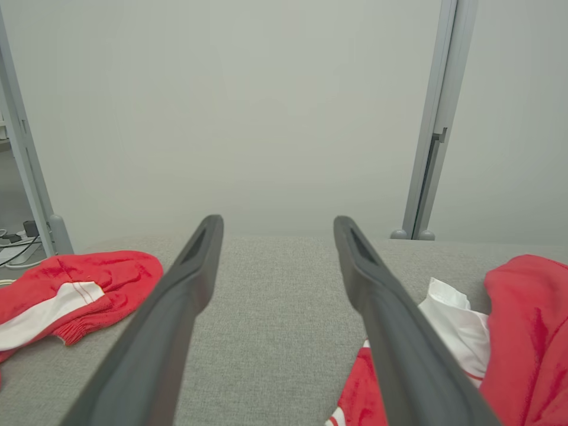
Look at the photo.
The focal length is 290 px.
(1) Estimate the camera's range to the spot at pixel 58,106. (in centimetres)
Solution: 68.6
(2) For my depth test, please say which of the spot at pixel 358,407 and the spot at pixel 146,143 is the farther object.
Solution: spot at pixel 146,143
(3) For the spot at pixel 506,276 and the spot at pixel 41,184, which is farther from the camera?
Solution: spot at pixel 41,184
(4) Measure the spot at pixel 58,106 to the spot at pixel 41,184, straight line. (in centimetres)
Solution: 23.6
